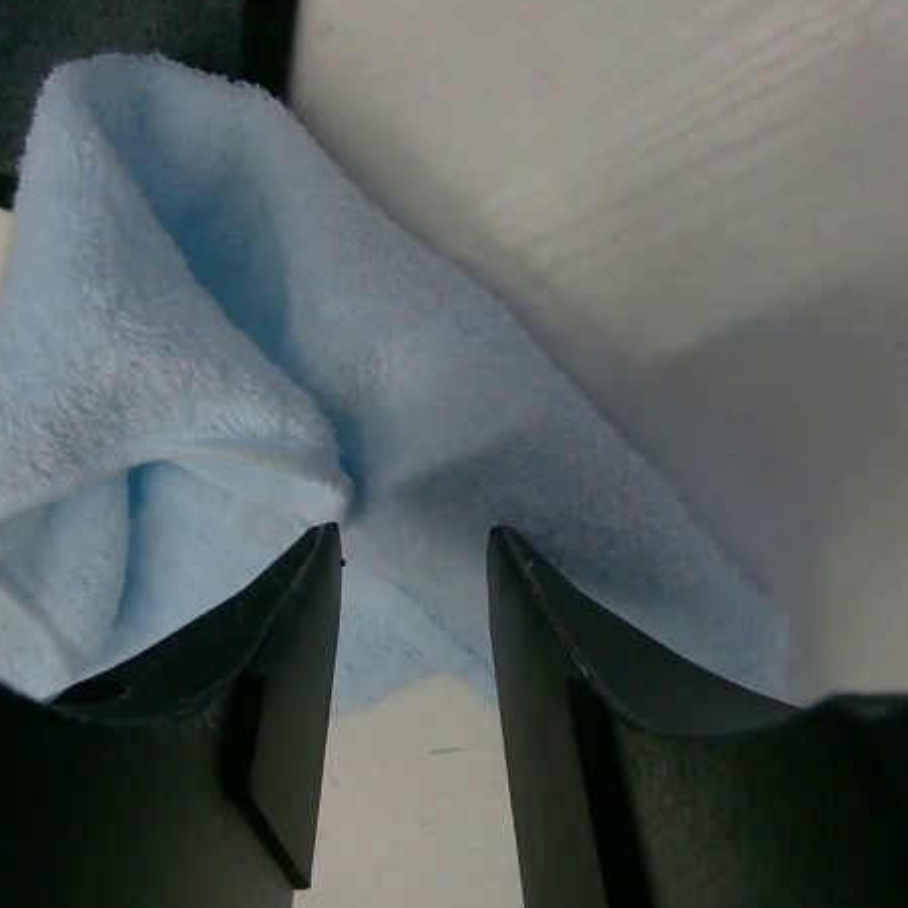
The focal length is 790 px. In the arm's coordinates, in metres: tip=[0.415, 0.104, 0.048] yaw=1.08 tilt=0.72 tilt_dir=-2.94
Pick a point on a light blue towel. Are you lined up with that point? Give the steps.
Light blue towel: at (228, 362)
Spot straight below the gripper: (463, 504)
Gap right in the image ≈ -0.036 m
Gap up in the image ≈ 0.033 m
Image right, in the arm's axes = (cos(yaw), sin(yaw)) = (cos(1.08), sin(1.08)) = (0.471, 0.882)
Image up, in the arm's axes = (-sin(yaw), cos(yaw)) = (-0.882, 0.471)
Move = gap right * image right + gap up * image up = -0.036 * (0.471, 0.882) + 0.033 * (-0.882, 0.471) = (-0.046, -0.016) m
Target = tip + move = (0.415, 0.104) + (-0.046, -0.016) = (0.369, 0.088) m
Distance to move = sqrt((-0.046)^2 + (-0.016)^2) = 0.049 m
Lined up (within 0.02 m)? 0.049 >= 0.02, so no
